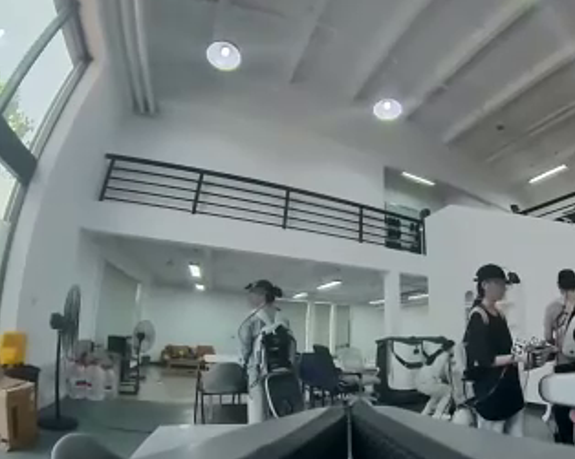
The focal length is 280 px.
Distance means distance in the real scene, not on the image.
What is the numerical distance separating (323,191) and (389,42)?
2.899m

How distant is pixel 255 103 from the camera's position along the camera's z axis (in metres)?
5.264

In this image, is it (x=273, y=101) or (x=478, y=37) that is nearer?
(x=478, y=37)

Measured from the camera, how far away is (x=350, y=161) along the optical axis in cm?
547.7

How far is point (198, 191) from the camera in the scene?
4.410 meters

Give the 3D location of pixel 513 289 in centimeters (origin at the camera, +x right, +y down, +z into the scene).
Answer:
(315.7, 79.2, 300.8)

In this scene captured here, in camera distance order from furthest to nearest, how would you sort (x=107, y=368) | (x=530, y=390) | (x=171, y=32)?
1. (x=171, y=32)
2. (x=107, y=368)
3. (x=530, y=390)

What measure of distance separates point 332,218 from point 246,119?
2453mm

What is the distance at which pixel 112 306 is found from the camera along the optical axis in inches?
214.42

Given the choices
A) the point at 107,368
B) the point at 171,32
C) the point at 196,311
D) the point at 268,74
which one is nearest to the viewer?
the point at 107,368

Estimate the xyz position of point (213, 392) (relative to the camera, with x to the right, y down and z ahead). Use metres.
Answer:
(-0.856, 1.720, 2.675)

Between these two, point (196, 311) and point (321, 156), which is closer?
point (321, 156)

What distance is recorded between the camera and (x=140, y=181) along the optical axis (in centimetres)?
424.6

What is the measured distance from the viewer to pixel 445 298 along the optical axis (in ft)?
13.593

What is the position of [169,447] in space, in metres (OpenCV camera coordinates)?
(-0.433, 0.713, 0.752)

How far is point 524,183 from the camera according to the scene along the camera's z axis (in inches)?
256.66

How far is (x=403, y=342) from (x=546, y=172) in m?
6.414

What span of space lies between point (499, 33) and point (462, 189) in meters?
3.735

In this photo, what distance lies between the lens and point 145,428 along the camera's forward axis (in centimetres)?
244.1

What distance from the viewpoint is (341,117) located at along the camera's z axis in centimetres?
566.1

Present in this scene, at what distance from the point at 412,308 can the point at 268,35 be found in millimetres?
7396

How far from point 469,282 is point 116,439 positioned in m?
5.043
